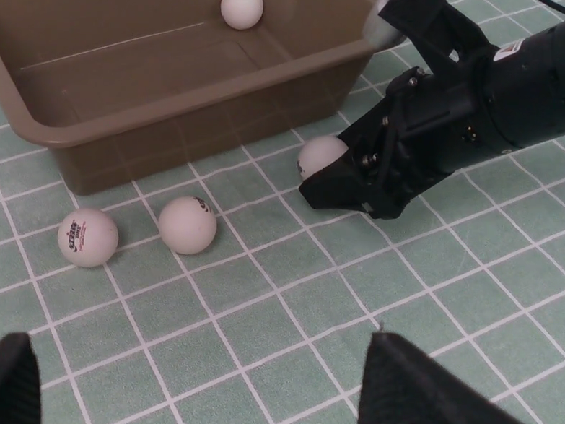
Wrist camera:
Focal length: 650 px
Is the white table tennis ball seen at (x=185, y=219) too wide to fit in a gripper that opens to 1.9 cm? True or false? True.
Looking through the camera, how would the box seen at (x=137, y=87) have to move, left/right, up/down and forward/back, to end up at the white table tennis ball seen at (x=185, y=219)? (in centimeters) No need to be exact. right by 4, down by 11, back by 14
